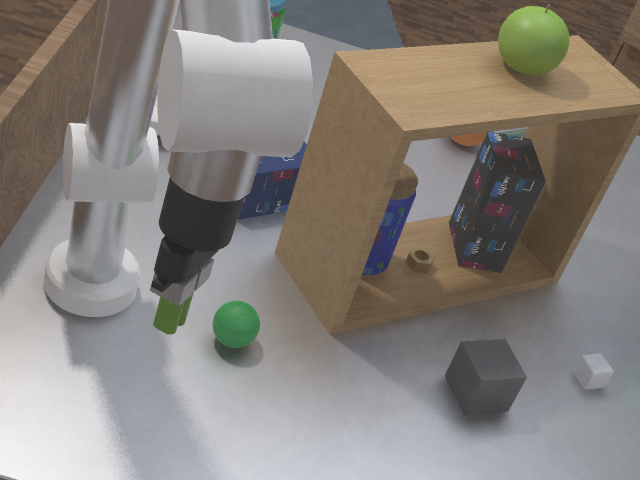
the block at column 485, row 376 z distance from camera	125 cm.
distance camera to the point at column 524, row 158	141 cm.
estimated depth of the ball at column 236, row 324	123 cm.
